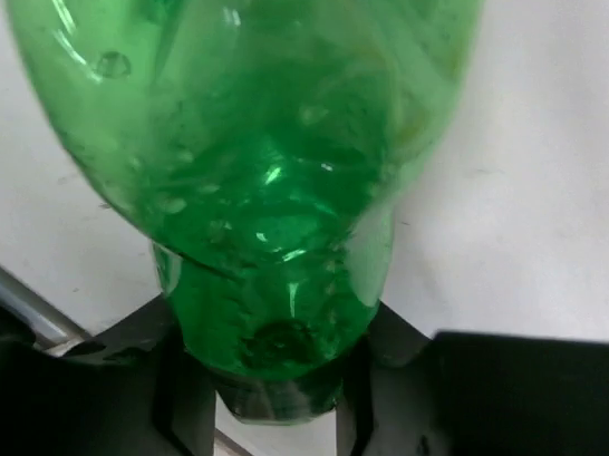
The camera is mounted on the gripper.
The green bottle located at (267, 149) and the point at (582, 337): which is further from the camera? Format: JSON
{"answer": "point at (582, 337)"}
